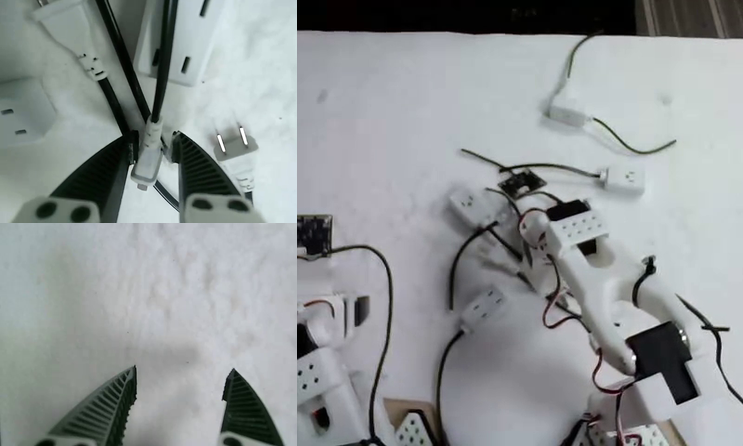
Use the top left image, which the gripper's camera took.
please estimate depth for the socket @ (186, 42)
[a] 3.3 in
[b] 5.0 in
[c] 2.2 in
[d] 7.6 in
a
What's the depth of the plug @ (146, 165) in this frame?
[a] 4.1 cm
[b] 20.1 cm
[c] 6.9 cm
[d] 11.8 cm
d
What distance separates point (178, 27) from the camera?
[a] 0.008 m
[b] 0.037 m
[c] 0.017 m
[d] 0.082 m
d
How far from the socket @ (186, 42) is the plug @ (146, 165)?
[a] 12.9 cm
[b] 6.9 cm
b
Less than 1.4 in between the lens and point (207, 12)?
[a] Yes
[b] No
b
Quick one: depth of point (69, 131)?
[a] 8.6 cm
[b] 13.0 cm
b
